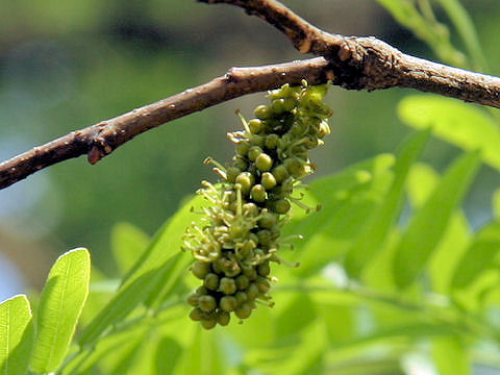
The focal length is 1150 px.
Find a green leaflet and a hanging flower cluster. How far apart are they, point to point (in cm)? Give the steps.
Green leaflet: pixel (148, 272), depth: about 18.0 cm
Hanging flower cluster: pixel (254, 203), depth: about 16.7 cm
Gap in the image plane: about 2.0 cm
Depth gap = 18.0 - 16.7 = 1.3 cm
Distance = sqrt(gap in the image plane^2 + depth gap^2) = sqrt(2.0^2 + 1.3^2) = 2.4 cm
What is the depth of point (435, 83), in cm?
16.3
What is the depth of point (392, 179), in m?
0.206
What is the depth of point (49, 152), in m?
0.153
